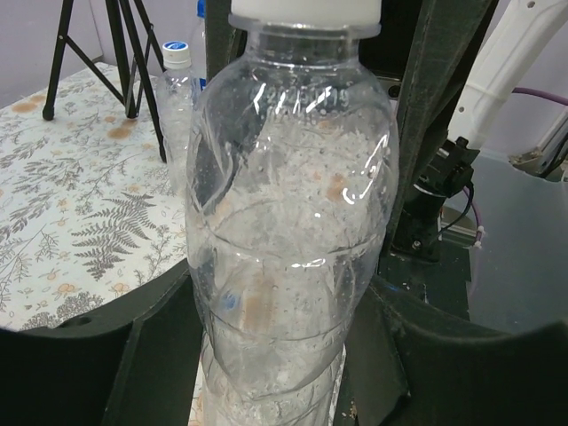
3D distance between the surface at (440, 335) and the surface at (288, 165) = 4 centimetres.
3D distance between the surface at (360, 327) and the surface at (558, 203) = 73 centimetres.
3D distance between the surface at (478, 330) and the surface at (350, 229) = 3 centimetres.
the surface at (350, 229) camera range = 8 centimetres.
the surface at (444, 191) distance from viewpoint = 48 centimetres.
depth reading for the surface at (440, 335) = 6 centimetres.
viewer distance to the surface at (478, 330) = 7 centimetres.
